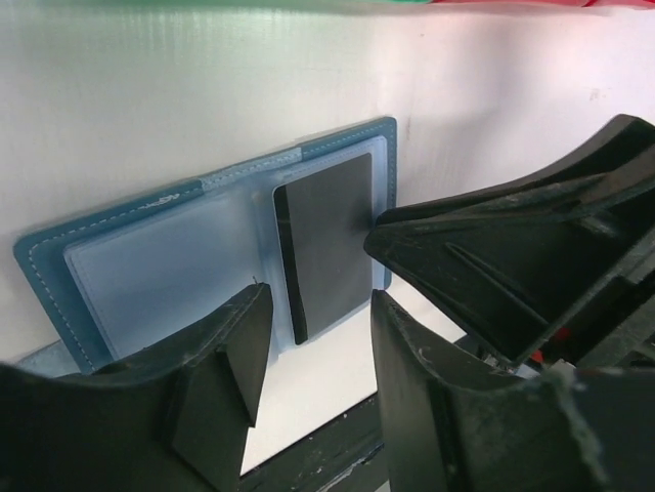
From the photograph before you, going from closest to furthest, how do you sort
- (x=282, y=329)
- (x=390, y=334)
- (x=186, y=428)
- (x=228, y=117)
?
(x=186, y=428)
(x=390, y=334)
(x=228, y=117)
(x=282, y=329)

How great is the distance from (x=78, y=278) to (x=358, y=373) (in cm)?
18.9

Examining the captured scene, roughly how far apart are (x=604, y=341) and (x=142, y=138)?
174mm

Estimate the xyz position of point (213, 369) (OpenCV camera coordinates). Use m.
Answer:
(-0.024, 0.024, 0.080)

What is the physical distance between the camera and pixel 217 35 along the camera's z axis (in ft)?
0.41

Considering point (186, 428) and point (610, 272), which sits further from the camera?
point (610, 272)

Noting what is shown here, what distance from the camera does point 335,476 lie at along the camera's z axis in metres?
0.31

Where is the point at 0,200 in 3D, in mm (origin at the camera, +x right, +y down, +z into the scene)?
(-90, -13, 108)

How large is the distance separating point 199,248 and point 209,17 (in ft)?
0.25

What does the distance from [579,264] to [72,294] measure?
0.18m

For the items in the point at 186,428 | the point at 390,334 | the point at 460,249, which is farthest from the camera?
the point at 460,249

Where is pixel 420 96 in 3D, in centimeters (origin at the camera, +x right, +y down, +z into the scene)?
(4.3, -7.5, 19.6)

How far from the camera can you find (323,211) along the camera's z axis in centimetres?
17.5

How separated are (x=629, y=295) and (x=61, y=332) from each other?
197 millimetres

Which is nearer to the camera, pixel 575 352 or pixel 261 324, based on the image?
pixel 261 324

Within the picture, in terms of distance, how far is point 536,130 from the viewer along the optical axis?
28.9 centimetres

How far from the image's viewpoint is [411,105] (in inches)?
7.69

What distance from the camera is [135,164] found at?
12.6cm

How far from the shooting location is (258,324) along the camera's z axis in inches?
4.78

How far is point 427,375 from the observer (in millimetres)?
69

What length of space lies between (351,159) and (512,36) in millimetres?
135

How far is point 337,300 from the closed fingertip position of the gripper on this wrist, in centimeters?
5.9

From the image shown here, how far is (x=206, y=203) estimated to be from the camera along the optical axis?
0.465 feet

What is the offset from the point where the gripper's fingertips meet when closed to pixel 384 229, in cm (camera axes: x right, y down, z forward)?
(2.7, -2.5, 2.3)

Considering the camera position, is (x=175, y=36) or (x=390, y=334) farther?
(x=175, y=36)

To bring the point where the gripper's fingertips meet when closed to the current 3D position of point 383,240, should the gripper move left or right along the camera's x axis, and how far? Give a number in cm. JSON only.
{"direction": "right", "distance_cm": 2.7}

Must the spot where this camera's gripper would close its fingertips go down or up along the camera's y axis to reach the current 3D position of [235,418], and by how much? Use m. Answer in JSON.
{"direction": "down", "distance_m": 0.024}
